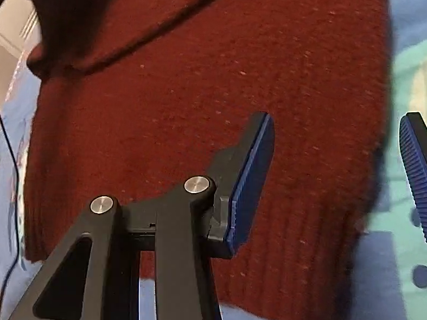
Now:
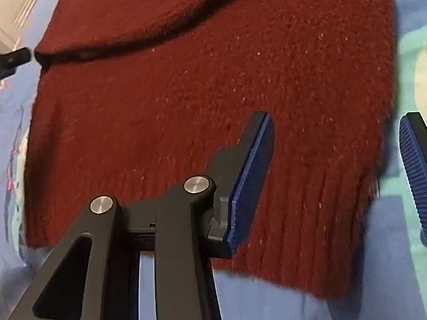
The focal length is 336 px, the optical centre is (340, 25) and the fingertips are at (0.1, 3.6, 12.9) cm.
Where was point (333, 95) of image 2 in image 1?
[319, 121]
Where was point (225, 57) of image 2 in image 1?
[211, 75]
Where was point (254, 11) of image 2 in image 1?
[240, 25]
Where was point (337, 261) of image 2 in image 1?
[319, 301]
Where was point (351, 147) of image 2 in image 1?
[335, 181]
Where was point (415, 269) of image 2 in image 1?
[405, 308]
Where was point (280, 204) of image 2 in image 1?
[262, 236]
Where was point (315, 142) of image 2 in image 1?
[298, 173]
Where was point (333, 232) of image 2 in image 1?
[315, 272]
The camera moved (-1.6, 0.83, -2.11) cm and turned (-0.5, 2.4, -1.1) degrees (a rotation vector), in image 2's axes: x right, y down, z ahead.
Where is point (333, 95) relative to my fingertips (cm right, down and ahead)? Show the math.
Same point in image 1: (319, 121)
Lens distortion: small
Corrected for the turn = (319, 121) rotated by (0.5, -2.4, 1.1) degrees = (303, 118)
Disparity in x = 303 - 333 = -30 px
Pixels from centre = 303 - 340 = -37 px
Depth = (focal length * move right - pixels from centre * move ahead) / disparity = (336 * (-1.6) - (-37) * (-2.11)) / (-30) = (-537.6 - 78.07) / (-30) = -615.67 / (-30) = 20.5 cm
Right of the camera = (x - centre x) * depth / focal length = (333 - 340) * 20.5 / 336 = -0.4 cm
Down from the camera = (y - centre y) * depth / focal length = (95 - 25) * 20.5 / 336 = 4.3 cm
Offset = (right, down, depth) - fingertips = (-0.4, 4.3, 20.5) - (0.1, 3.6, 12.9) = (-0.5, 0.7, 7.6) cm
Would the fingertips close on that exact spot? no
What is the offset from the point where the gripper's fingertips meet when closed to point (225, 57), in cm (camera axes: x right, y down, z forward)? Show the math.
Same point in image 1: (211, 75)
Lens distortion: too large to triangulate
Depth by eye ≈ 24.5 cm
Right of the camera ≈ -8.8 cm
Down from the camera ≈ 2.4 cm
Offset = (right, down, depth) - fingertips = (-8.8, 2.4, 24.5) - (0.1, 3.6, 12.9) = (-8.9, -1.2, 11.6) cm
Would the fingertips close on that exact spot? no
